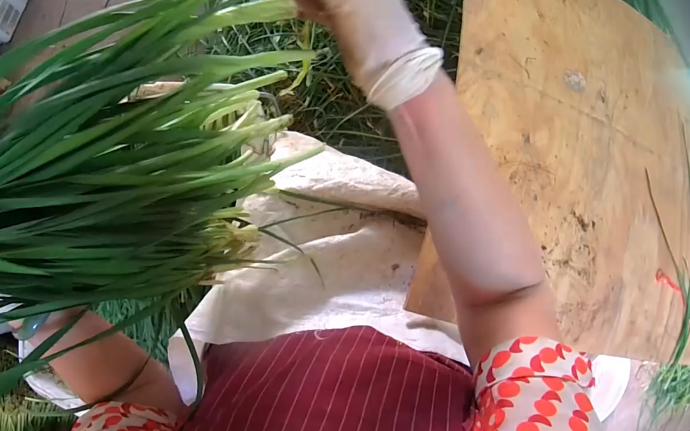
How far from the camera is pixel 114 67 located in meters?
0.149

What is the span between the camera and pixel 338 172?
17.56 inches

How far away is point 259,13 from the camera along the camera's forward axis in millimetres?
204

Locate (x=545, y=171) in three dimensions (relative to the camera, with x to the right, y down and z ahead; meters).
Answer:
(0.255, -0.049, 0.398)

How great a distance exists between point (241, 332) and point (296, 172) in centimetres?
20.9

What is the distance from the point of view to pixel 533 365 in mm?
194

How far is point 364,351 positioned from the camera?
0.263 metres

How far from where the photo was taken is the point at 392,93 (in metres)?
0.215

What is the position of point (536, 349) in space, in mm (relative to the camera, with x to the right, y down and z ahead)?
(131, 88, 202)

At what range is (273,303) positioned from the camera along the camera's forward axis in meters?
0.398

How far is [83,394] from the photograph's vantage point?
23.3cm

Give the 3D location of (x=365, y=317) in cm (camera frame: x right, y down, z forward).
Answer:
(2.6, 11.7, 40.4)

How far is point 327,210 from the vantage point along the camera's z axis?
1.492ft
